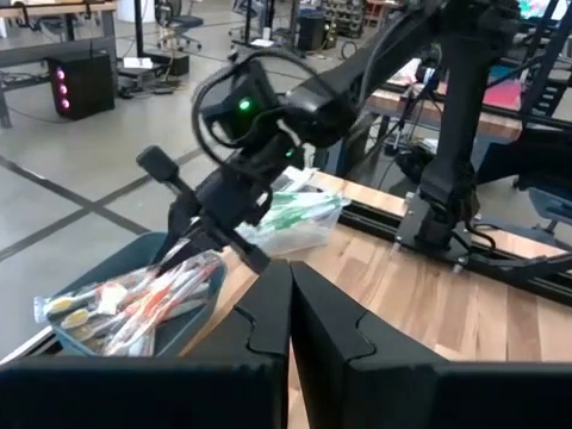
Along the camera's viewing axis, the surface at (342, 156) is 210.2 centimeters out.
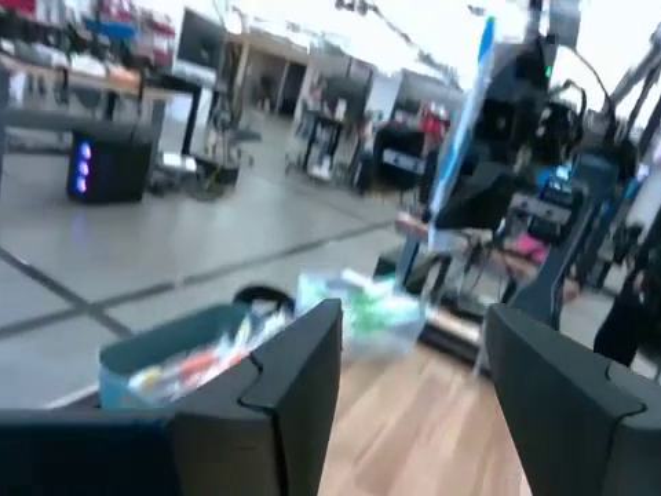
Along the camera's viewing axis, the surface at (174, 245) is 308.1 centimeters out.
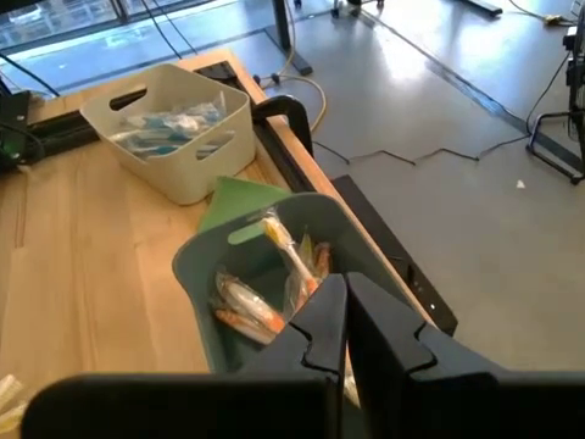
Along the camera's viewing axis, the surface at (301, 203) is 34.0 centimeters out.
